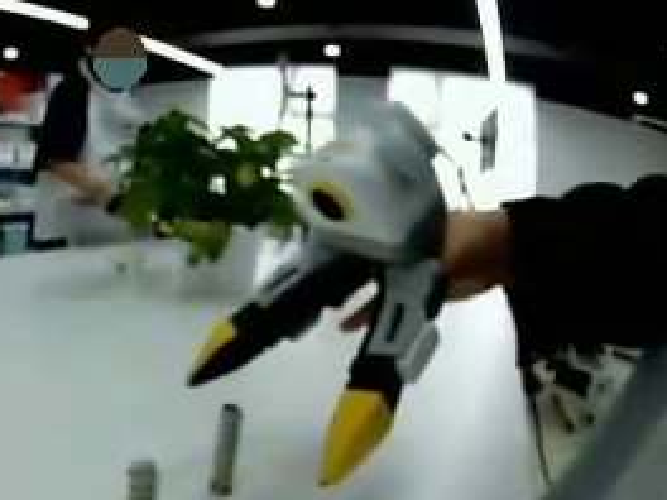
Input: Along the viewing direction, how far away is the surface at 425,190?
Output: 29.8 centimeters
Input: dist the surface at 324,342 to the surface at 301,417?
Output: 27.4 centimeters
Input: Could you work out the distance between the surface at 11,263 and the surface at 425,190?
Output: 115.2 centimeters
Input: Find the distance between the surface at 11,263 and the camera.
Output: 111.6 centimeters
